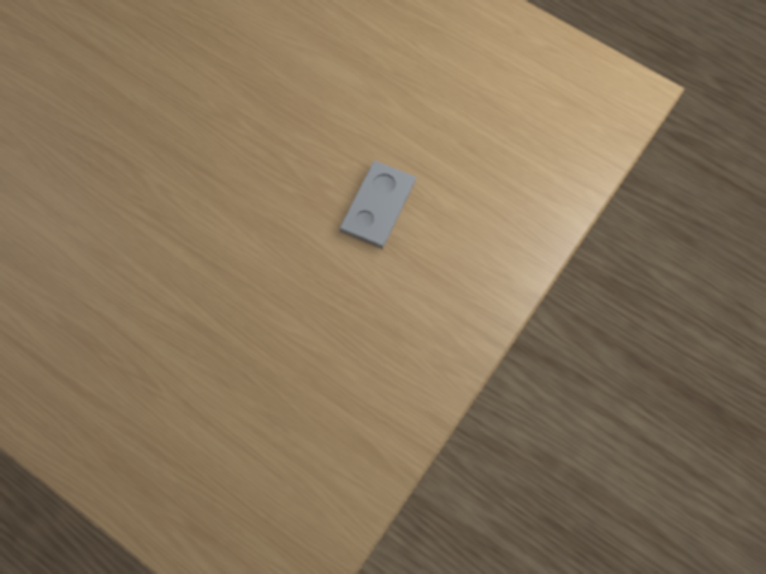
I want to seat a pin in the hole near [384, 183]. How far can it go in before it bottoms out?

0.3 cm

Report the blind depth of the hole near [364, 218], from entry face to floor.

0.3 cm

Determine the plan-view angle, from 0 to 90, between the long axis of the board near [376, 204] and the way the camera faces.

22 deg

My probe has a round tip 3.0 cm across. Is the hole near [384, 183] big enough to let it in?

no

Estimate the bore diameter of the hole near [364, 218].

1.6 cm

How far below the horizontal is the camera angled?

69 deg

